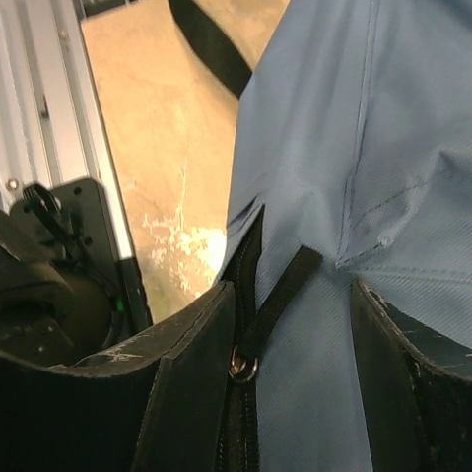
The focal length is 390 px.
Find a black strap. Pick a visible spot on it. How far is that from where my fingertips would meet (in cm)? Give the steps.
Where the fingertips would meet: at (291, 288), depth ≈ 14.9 cm
Black strap: at (211, 43), depth ≈ 30.0 cm
Forward = object depth - fingertip depth = 30.0 - 14.9 = 15.1 cm
Right of the fingertips ≈ -6.4 cm
Down from the fingertips ≈ -17.2 cm
Total distance = √(forward² + right² + down²) = √(15.1² + (-6.4)² + (-17.2)²) = 23.8 cm
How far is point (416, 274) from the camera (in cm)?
13.4
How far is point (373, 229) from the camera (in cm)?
14.4
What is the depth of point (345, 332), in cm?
14.4
